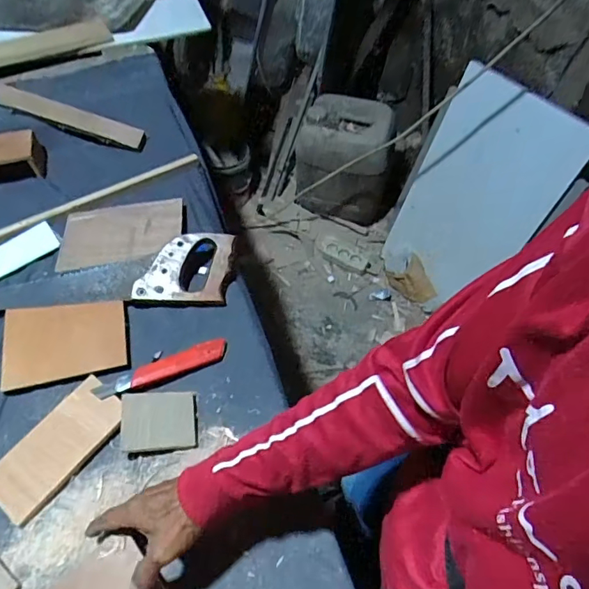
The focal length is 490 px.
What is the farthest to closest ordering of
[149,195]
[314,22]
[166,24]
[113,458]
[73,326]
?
[314,22], [166,24], [149,195], [73,326], [113,458]

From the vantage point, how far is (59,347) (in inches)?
25.88

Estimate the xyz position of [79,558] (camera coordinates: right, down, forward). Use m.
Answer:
(-0.232, 0.284, 0.526)

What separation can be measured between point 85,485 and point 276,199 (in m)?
1.224

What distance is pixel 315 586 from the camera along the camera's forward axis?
514mm

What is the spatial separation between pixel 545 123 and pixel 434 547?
1.092m

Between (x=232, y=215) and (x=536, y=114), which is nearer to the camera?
(x=536, y=114)

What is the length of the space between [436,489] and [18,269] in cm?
65.4

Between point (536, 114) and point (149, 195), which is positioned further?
point (536, 114)

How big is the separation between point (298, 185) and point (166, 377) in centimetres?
102.1

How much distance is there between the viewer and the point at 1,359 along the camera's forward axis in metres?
0.657

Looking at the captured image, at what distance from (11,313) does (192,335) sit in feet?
0.829

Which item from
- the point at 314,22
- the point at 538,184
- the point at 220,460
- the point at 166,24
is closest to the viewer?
the point at 220,460

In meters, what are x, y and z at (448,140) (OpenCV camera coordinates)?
(0.392, -0.392, 1.260)

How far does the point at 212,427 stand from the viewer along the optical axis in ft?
2.000

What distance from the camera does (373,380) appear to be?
39.8 cm

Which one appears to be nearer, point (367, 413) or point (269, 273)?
point (367, 413)

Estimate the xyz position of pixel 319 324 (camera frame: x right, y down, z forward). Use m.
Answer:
(0.077, 0.091, 1.506)

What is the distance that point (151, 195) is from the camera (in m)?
0.816

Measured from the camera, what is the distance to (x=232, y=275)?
0.726m

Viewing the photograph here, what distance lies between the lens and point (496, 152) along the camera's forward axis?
1.267m

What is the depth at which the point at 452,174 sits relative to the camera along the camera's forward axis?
4.455 feet

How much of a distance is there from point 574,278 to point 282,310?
127.8cm
